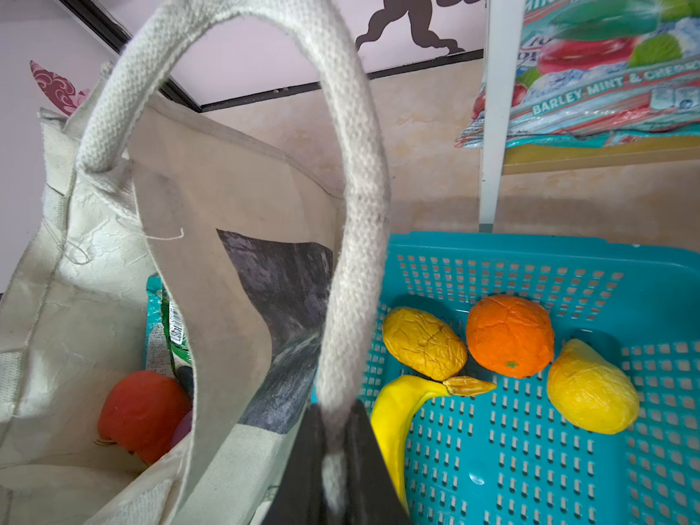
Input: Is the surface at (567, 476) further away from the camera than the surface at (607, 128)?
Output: Yes
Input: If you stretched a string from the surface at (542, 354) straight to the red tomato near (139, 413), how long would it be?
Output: 365 mm
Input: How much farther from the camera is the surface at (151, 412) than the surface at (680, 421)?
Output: 71 mm
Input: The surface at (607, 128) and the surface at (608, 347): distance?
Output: 202 mm
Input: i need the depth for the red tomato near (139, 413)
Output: 277 mm
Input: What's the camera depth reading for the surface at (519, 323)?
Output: 254 mm
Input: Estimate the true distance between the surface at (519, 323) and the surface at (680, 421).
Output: 101 mm
